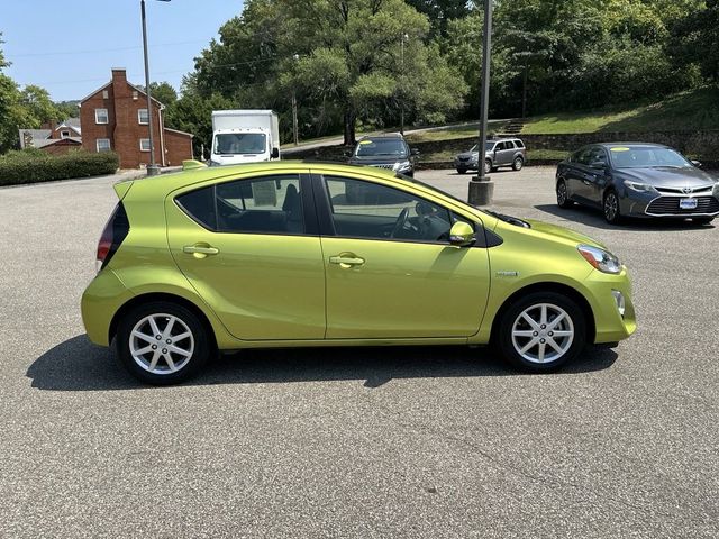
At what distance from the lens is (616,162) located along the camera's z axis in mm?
12031

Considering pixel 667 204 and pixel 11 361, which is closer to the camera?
pixel 11 361

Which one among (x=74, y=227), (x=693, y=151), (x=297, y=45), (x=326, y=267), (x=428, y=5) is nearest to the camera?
(x=326, y=267)

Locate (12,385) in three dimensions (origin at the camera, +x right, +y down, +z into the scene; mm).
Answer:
(-2568, 861, 4617)

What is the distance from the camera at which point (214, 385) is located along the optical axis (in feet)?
15.0

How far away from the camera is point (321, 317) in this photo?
454cm

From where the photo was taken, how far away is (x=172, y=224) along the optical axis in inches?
179

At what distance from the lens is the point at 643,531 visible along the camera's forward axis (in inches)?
111

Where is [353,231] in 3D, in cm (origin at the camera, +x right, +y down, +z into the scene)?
(-5, -28, 458)

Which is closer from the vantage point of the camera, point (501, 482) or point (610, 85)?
point (501, 482)

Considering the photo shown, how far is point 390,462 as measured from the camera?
3.45 meters

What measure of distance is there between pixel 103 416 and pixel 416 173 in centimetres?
2935

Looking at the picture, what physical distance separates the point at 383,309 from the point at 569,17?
4673 cm

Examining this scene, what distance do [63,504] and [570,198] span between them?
12778 millimetres

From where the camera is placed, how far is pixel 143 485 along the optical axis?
3.24 metres

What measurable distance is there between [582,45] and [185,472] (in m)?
47.0

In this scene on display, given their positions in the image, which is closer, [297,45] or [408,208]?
[408,208]

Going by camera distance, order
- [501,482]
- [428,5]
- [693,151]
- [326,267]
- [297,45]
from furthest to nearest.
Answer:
1. [428,5]
2. [297,45]
3. [693,151]
4. [326,267]
5. [501,482]

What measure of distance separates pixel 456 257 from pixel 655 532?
2237 mm

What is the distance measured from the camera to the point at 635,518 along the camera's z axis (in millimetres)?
2912

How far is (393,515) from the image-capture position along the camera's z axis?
2955 millimetres

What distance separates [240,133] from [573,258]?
55.8ft

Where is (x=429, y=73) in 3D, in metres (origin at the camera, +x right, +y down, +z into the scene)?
(4.28, -11.96, 38.03)
